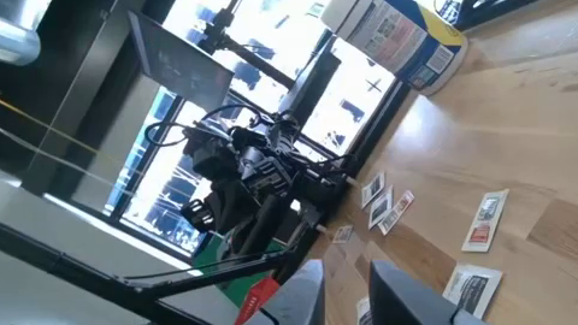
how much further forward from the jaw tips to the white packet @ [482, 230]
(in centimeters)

22.0

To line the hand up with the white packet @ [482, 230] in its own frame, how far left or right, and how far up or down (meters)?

right by 0.136; down by 0.083

